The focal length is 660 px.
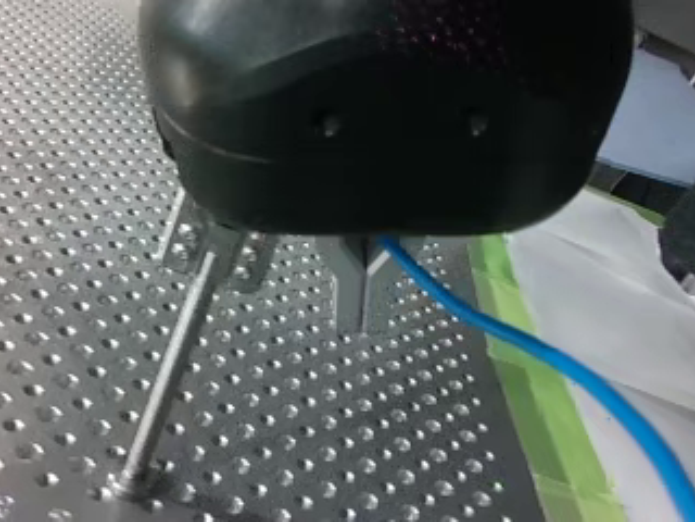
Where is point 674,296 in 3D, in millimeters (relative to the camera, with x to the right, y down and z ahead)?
(350, 39, 730)

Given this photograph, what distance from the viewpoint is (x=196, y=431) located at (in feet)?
0.92

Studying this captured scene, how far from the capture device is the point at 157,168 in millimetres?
459

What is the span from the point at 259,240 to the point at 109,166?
0.940 ft

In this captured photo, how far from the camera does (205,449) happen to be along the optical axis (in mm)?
275

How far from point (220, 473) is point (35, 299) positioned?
0.12 meters

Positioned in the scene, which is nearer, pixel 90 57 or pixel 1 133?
pixel 1 133

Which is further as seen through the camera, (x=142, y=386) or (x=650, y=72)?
(x=650, y=72)

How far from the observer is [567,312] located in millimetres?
541

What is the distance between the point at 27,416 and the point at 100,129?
276 millimetres

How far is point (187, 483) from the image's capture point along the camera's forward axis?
25.8 centimetres

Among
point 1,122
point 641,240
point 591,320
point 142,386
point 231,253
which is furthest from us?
point 641,240

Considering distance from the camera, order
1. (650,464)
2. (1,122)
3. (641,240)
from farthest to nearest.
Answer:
(641,240) > (1,122) > (650,464)

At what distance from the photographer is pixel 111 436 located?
0.26m

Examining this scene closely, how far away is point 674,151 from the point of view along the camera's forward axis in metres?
0.97

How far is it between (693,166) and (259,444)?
0.86 m

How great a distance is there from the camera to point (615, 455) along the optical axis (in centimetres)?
39.3

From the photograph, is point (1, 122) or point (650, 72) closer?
point (1, 122)

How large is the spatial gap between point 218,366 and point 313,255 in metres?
0.14

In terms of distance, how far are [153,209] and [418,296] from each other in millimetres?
185

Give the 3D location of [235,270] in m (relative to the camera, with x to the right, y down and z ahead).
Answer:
(-0.035, 0.003, 0.203)

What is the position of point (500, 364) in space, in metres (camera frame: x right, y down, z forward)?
(0.097, 0.066, 0.425)

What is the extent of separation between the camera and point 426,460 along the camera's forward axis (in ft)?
1.06
